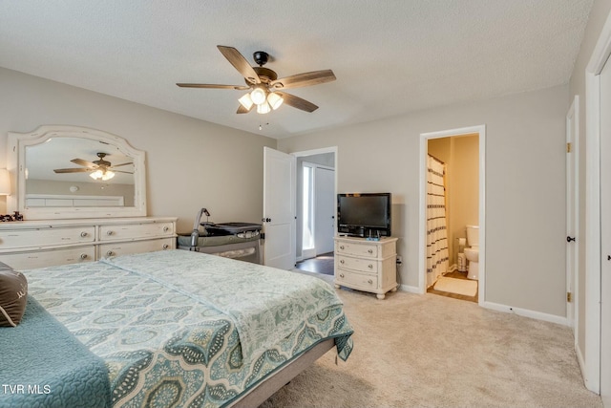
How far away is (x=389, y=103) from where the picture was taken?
3389mm

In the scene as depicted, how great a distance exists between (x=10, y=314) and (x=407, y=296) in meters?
3.53

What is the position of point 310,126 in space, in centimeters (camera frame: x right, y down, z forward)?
(8, -122, 445)

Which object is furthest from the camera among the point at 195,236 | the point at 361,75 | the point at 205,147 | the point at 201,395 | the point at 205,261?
the point at 205,147

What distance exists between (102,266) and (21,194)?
1.49 metres

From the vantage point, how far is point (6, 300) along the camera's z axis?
1.07m

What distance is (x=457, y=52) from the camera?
2.24 metres

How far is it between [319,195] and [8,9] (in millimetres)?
5311

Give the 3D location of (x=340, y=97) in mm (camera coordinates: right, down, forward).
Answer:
(398, -1211, 3223)

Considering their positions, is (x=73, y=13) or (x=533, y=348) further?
(x=533, y=348)

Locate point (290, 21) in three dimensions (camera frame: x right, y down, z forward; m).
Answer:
(-0.10, -1.22, 1.88)

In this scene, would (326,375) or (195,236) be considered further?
(195,236)

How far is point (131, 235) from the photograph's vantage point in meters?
3.01

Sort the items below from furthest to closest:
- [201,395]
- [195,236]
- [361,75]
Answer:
[195,236]
[361,75]
[201,395]

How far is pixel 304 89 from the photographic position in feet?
9.82

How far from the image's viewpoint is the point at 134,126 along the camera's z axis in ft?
11.1

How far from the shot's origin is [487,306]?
3.15 metres

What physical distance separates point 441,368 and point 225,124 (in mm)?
4011

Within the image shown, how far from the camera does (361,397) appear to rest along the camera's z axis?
1.72 meters

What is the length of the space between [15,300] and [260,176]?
13.1 feet

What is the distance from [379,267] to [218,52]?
2.79 meters

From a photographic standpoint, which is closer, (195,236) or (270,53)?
(270,53)

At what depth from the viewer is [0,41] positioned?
214 cm
